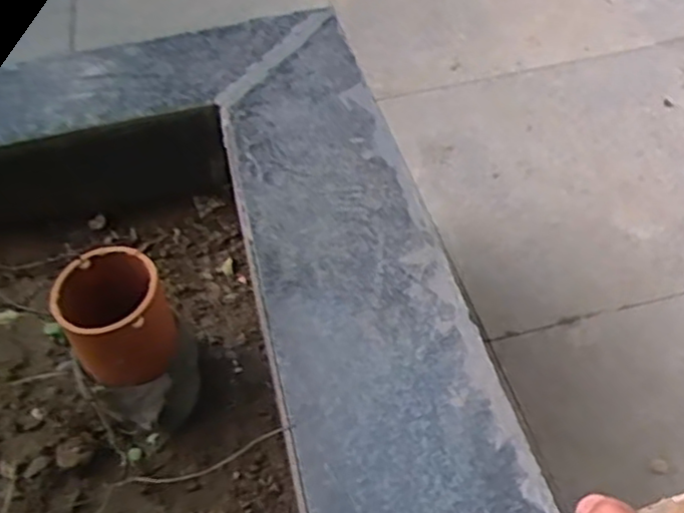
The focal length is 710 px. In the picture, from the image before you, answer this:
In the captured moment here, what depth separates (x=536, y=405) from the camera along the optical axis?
93.1 centimetres

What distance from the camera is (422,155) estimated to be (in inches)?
49.64

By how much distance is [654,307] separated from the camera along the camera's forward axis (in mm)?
1011

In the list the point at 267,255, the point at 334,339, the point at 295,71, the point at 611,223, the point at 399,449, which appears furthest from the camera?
the point at 611,223

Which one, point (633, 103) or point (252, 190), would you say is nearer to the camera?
point (252, 190)

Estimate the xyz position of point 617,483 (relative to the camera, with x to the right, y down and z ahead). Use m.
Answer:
(0.331, 0.273, 0.855)

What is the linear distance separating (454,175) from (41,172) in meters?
0.690

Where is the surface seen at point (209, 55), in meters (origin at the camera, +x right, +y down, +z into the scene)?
(-0.149, -0.226, 0.799)

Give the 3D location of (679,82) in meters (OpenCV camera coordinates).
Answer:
(0.626, -0.323, 1.320)

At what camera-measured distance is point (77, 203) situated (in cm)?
78.5

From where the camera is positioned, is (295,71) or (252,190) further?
(295,71)

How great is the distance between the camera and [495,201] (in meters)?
1.170

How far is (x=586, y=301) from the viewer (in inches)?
40.52

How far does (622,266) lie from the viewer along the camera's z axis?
3.516 feet

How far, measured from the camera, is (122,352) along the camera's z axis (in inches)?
21.61

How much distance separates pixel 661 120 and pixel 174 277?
3.101 feet

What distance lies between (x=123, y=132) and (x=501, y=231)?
0.621m

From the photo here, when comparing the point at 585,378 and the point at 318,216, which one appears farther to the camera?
the point at 585,378

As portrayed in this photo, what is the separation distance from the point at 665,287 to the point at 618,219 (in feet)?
0.470

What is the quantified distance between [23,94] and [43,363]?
0.981 ft

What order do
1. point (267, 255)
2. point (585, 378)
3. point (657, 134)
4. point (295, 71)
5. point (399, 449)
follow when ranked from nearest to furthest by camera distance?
1. point (399, 449)
2. point (267, 255)
3. point (295, 71)
4. point (585, 378)
5. point (657, 134)

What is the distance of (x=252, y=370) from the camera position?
647mm

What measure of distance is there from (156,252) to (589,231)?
691 millimetres
